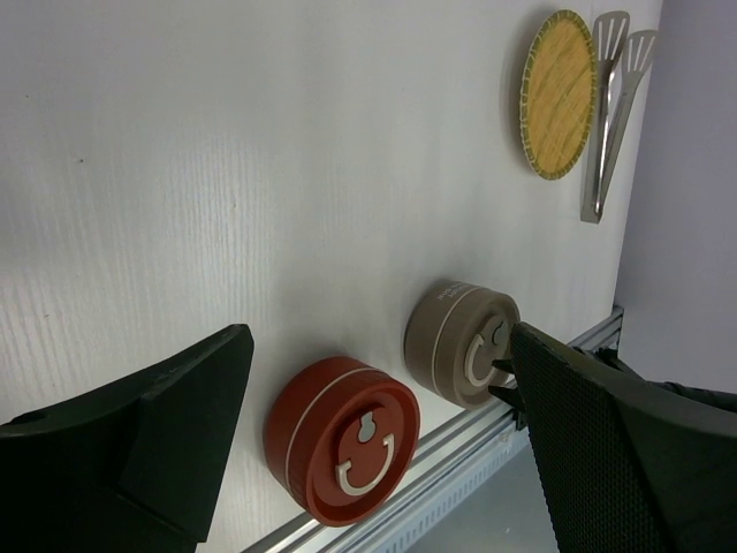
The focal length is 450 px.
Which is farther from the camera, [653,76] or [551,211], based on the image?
[653,76]

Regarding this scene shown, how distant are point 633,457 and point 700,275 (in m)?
0.882

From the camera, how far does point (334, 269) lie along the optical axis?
0.354 metres

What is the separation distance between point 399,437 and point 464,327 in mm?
109

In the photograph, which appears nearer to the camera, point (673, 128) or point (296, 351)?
point (296, 351)

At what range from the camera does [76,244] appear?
23.0 cm

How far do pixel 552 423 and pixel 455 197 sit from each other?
1.139 feet

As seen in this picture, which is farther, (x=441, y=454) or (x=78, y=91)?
(x=441, y=454)

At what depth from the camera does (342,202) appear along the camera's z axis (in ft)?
1.130

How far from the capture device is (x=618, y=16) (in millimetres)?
546

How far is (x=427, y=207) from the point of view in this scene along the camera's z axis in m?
0.415

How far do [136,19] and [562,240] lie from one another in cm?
56.4

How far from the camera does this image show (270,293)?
31.7cm

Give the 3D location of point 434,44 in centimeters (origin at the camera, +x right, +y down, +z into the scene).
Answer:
(5.1, -19.5, 37.4)

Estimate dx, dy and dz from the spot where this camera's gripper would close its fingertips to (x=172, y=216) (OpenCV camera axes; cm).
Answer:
(-11.8, -5.5, 11.0)

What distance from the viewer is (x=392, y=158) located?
1.216 ft

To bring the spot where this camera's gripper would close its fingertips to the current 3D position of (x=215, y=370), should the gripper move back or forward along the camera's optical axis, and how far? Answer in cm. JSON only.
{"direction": "back", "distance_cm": 3.0}

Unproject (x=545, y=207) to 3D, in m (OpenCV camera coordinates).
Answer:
(0.218, -0.088, 0.572)

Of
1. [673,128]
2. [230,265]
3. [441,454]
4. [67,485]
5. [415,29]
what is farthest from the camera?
[673,128]

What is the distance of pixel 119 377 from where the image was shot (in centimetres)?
25.8

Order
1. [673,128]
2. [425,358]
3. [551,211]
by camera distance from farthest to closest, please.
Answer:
[673,128] → [551,211] → [425,358]

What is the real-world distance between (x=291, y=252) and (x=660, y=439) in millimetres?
278

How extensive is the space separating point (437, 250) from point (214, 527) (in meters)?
0.297

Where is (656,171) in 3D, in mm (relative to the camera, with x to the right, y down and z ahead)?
(505, -189, 795)

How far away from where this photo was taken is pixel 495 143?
467 millimetres

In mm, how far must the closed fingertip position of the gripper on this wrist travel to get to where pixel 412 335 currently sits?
279

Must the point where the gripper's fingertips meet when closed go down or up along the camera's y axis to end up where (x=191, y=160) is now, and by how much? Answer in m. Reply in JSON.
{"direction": "up", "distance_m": 0.087}
